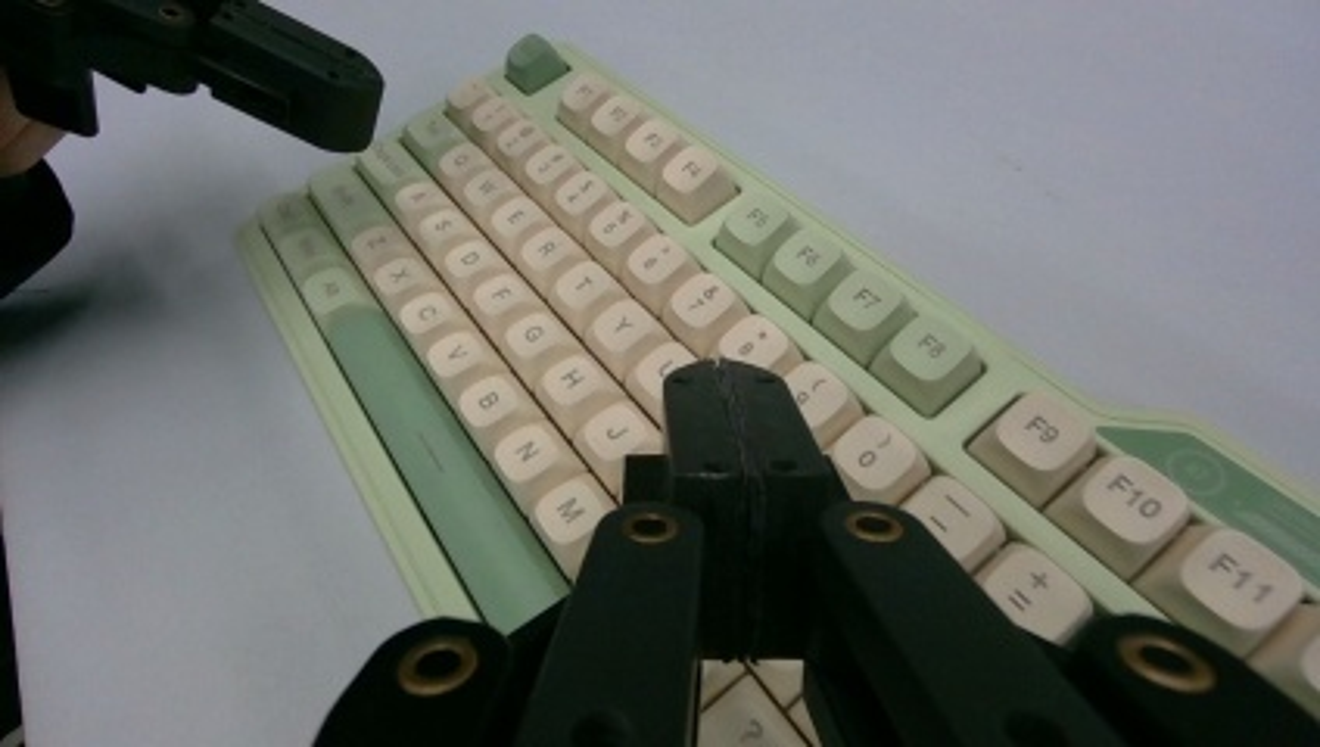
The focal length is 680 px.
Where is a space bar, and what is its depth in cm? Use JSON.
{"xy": [505, 568], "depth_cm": 14.4}
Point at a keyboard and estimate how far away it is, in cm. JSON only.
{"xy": [543, 250], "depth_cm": 19.4}
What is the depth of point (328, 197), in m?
0.225
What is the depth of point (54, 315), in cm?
25.3
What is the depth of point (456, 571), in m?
0.151
